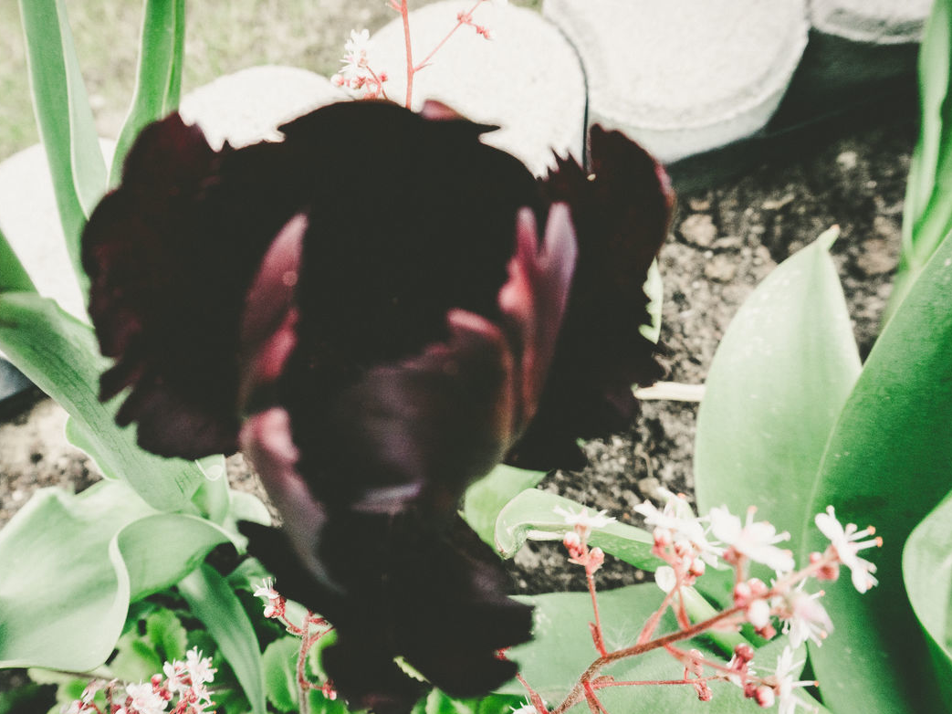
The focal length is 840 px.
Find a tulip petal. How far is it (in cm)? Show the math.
Pixel: (183, 279)
Edge pixels: (162, 453), (199, 130)
Size in the image = sqrt((199 - 162)^2 + (453 - 130)^2) = 325 px
Actual size: about 5.3 cm
Distance from the camera = focal length * actual size / size in the image = 840 * 5.3 / 325 = 13.7 cm
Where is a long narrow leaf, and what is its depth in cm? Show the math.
Pixel: (78, 394)
Edge pixels: (0, 294), (178, 509)
Size in the image = sqrt((178 - 0)^2 + (509 - 294)^2) = 279 px
Actual size: about 6.7 cm
Distance from the camera = focal length * actual size / size in the image = 840 * 6.7 / 279 = 20.2 cm
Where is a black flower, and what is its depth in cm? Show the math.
Pixel: (379, 350)
Edge pixels: (271, 144), (524, 640)
Size in the image = sqrt((524 - 271)^2 + (640 - 144)^2) = 557 px
Actual size: about 9.0 cm
Distance from the camera = focal length * actual size / size in the image = 840 * 9.0 / 557 = 13.6 cm
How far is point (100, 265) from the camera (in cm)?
13.5
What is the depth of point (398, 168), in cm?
13.4
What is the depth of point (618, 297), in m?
0.14
